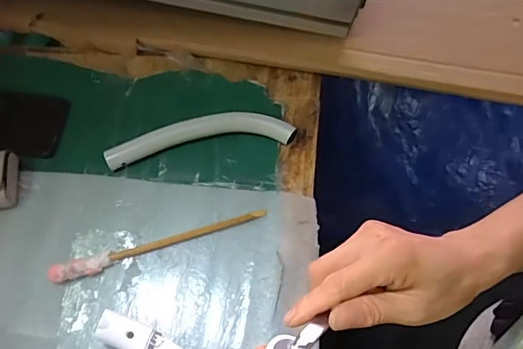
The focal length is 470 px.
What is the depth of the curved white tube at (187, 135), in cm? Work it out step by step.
Edge pixels: (103, 152), (292, 124)
Actual size ≈ 21.0 cm
Size in pixels = √((292 − 103)² + (152 − 124)²) = 191 px
Depth = focal length × actual size / size in pixels = 470 × 21.0 / 191 = 51.7 cm
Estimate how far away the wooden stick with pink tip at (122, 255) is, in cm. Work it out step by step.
Edge pixels: (48, 275), (263, 216)
Actual size ≈ 23.1 cm
Size in pixels = √((263 − 48)² + (275 − 216)²) = 223 px
Depth = focal length × actual size / size in pixels = 470 × 23.1 / 223 = 48.7 cm
